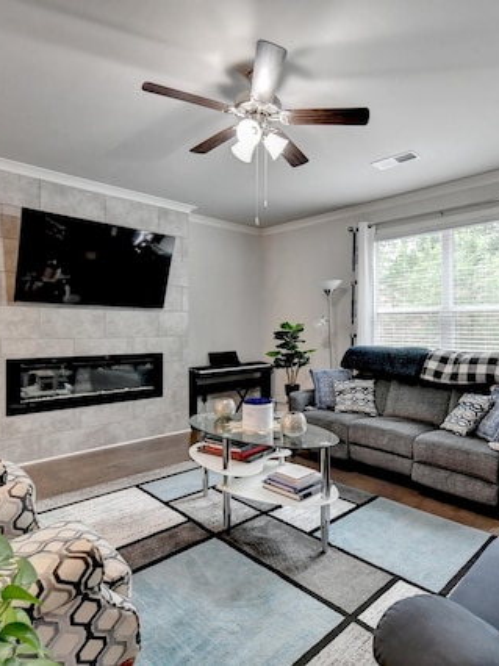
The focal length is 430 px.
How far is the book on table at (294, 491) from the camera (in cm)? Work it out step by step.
Edges: (263, 485), (320, 492)
Real size ≈ 32.0 cm
Apparent size = √((320 - 263)² + (492 - 485)²) = 57 px
Distance = focal length × real size / apparent size = 430 × 32.0 / 57 = 241.4 cm
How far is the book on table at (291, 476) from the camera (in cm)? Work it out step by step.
Edges: (273, 471), (320, 482)
Real size ≈ 27.5 cm
Apparent size = √((320 - 273)² + (482 - 471)²) = 48 px
Distance = focal length × real size / apparent size = 430 × 27.5 / 48 = 246.4 cm
